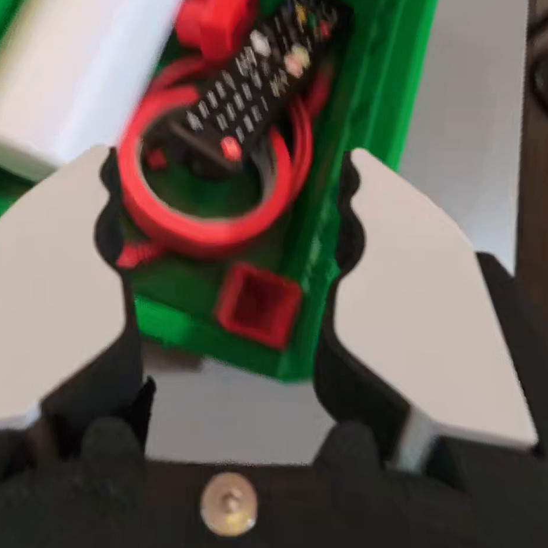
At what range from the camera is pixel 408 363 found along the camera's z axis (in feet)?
0.25

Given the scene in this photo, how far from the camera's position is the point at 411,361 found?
77 mm

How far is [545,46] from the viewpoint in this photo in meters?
1.30

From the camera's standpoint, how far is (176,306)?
0.28m

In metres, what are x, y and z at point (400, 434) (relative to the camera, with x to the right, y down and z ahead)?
(0.017, 0.021, 0.073)

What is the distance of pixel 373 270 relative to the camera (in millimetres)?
90

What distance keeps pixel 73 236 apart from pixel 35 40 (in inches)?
6.69

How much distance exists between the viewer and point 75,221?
0.306 ft

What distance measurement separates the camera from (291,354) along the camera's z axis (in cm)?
24.7

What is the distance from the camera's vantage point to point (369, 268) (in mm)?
91

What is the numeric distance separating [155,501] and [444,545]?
3.0cm

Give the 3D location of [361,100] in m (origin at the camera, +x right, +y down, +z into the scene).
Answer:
(0.049, -0.100, 0.259)

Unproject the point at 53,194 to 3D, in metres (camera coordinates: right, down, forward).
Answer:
(-0.049, -0.018, 0.099)

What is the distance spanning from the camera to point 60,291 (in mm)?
80
